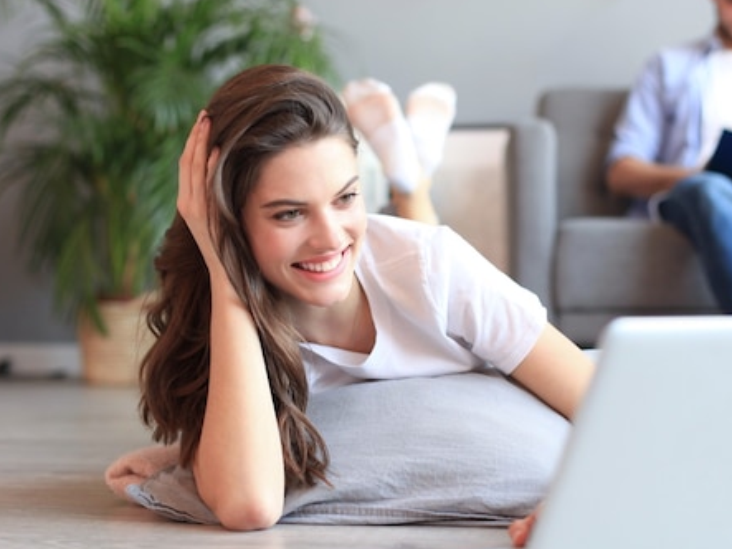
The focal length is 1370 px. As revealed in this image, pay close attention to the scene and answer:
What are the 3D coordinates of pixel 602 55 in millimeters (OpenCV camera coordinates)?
(734, -680, 4232)

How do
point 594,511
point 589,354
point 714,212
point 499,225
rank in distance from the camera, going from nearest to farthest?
point 594,511 → point 589,354 → point 714,212 → point 499,225

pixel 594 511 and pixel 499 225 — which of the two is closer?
pixel 594 511

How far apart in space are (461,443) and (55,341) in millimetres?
3250

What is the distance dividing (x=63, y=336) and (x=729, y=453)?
3.87 metres

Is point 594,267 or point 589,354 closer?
point 589,354

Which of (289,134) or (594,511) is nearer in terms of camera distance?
(594,511)

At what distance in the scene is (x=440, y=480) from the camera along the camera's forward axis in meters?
1.61

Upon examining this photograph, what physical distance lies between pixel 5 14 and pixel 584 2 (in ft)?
6.34

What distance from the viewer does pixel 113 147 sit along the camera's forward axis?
4121 mm

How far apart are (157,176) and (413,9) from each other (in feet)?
3.40

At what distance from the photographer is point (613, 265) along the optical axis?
11.1 ft

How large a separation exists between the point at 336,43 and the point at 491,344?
9.53ft

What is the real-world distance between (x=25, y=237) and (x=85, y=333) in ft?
1.95

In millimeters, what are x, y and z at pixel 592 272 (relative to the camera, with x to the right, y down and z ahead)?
(563, -6, 3392)

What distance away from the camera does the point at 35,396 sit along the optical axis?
3704mm

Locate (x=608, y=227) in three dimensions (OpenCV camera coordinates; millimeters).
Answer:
(606, -117, 3401)

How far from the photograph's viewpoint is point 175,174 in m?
3.87

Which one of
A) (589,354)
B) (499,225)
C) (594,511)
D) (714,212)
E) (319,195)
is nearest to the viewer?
(594,511)

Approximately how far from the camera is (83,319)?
420 cm

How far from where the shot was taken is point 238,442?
58.7 inches

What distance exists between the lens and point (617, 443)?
94 cm

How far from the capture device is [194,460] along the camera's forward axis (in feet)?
5.46
